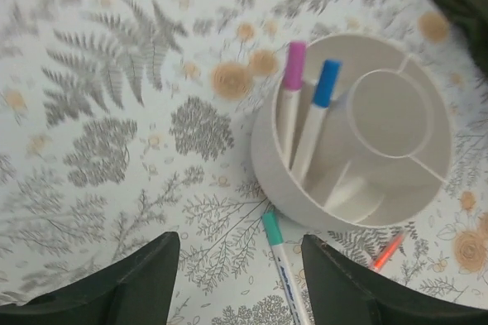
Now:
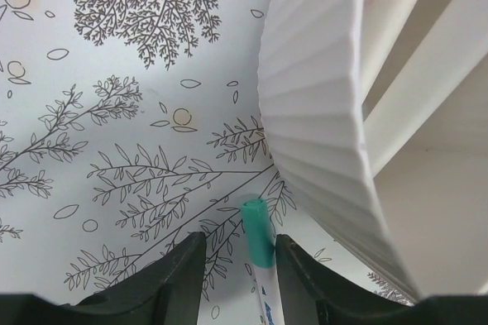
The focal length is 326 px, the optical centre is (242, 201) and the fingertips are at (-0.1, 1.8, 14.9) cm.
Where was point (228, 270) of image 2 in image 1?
[254, 254]
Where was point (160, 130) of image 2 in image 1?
[213, 187]
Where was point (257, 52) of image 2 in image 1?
[250, 151]
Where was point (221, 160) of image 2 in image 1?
[242, 198]
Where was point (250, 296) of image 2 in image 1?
[268, 269]
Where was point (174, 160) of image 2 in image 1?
[221, 199]
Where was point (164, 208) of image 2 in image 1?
[218, 224]
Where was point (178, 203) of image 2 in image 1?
[225, 220]
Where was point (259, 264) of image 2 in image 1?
[276, 242]
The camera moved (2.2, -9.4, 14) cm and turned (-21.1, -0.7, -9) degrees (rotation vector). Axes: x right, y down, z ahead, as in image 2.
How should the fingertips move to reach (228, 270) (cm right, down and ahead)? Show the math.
Same point in image 1: (254, 254)
Lens distortion: small
With the camera's turn undone = (254, 254) rotated by (21.1, 0.7, 9) degrees = (259, 135)
Shift in y = 135 − 270 = -135 px
Pixels from centre = 135 − 201 = -66 px
Depth = (focal length × move down − pixels from centre × move ahead) / shift = (326 × (-9.4) − (-66) × 14) / (-135) = (-3064.4 − (-924)) / (-135) = -2140.4 / (-135) = 15.9 cm
Right of the camera = (x − centre x) × depth / focal length = (228 − 242) × 15.9 / 326 = -0.7 cm
Down from the camera = (y − centre y) × depth / focal length = (270 − 201) × 15.9 / 326 = 3.4 cm
Offset = (right, down, depth) − fingertips = (-0.7, 3.4, 15.9) − (-0.1, 1.8, 14.9) = (-0.6, 1.6, 1.0) cm
Is that point where the fingertips would close? maybe
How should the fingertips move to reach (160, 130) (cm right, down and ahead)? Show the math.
Same point in image 1: (213, 187)
Lens distortion: small
With the camera's turn undone = (213, 187) rotated by (21.1, 0.7, 9) degrees = (227, 55)
Shift in y = 55 − 130 = -75 px
Pixels from centre = 55 − 201 = -146 px
Depth = (focal length × move down − pixels from centre × move ahead) / shift = (326 × (-9.4) − (-146) × 14) / (-75) = (-3064.4 − (-2044)) / (-75) = -1020.4 / (-75) = 13.6 cm
Right of the camera = (x − centre x) × depth / focal length = (160 − 242) × 13.6 / 326 = -3.4 cm
Down from the camera = (y − centre y) × depth / focal length = (130 − 201) × 13.6 / 326 = -3.0 cm
Offset = (right, down, depth) − fingertips = (-3.4, -3.0, 13.6) − (-0.1, 1.8, 14.9) = (-3.3, -4.8, -1.3) cm
Is that point where the fingertips would close? no
